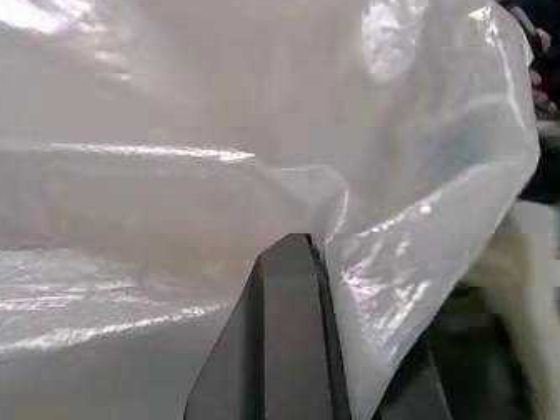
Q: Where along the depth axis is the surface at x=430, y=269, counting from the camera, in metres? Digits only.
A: 0.075
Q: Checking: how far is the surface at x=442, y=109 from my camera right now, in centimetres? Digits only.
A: 10.0
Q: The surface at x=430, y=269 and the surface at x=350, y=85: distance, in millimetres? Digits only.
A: 47
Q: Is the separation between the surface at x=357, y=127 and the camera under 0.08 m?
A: Nope.
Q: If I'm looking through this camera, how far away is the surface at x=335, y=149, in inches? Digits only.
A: 4.3
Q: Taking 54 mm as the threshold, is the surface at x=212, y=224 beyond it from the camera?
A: Yep.
